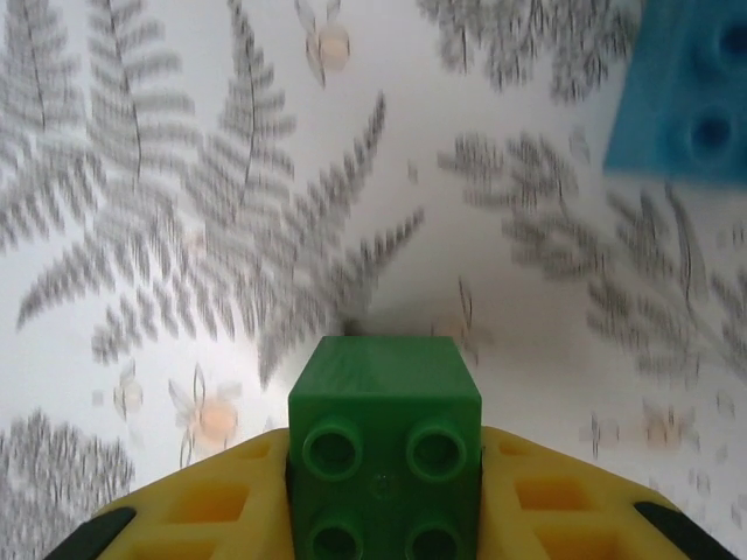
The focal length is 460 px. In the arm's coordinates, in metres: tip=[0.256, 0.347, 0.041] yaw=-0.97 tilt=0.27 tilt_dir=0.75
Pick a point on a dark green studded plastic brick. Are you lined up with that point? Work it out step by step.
Dark green studded plastic brick: pixel (386, 426)
Spot straight below the gripper: (382, 453)
Gap right in the picture ≈ 0.001 m
Gap up in the picture ≈ 0.016 m
Picture right, in the arm's axes = (cos(yaw), sin(yaw)) = (cos(-0.97), sin(-0.97)) = (0.565, -0.825)
Picture up, in the arm's axes = (-sin(yaw), cos(yaw)) = (0.825, 0.565)
Move = gap right * picture right + gap up * picture up = 0.001 * (0.565, -0.825) + 0.016 * (0.825, 0.565) = (0.014, 0.008) m
New position = tip + move = (0.256, 0.347) + (0.014, 0.008) = (0.270, 0.355) m
Distance to move = sqrt(0.014^2 + 0.008^2) = 0.016 m
Lined up (within 0.02 m)? 0.016 < 0.02, so yes
